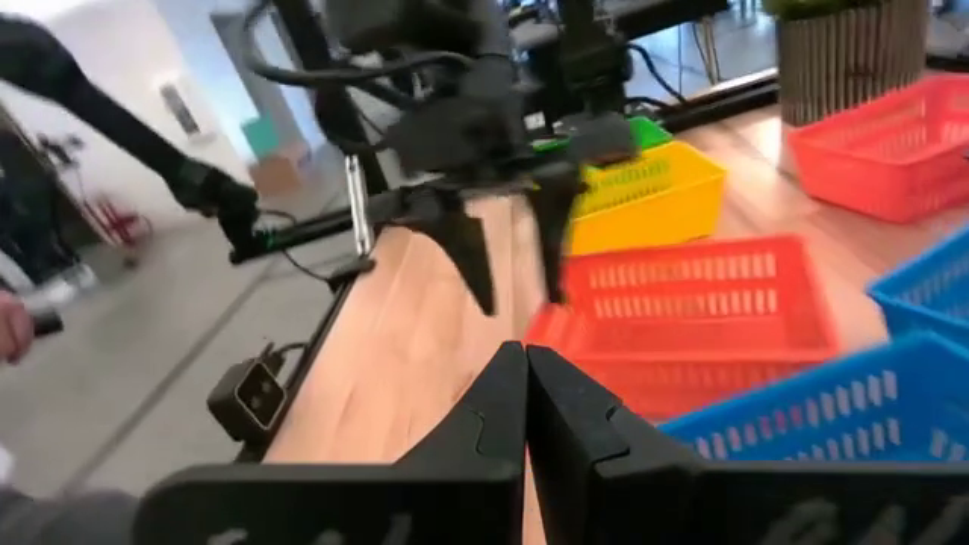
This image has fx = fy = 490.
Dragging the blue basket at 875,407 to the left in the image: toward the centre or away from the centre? toward the centre
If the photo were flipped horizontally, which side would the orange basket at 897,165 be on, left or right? left
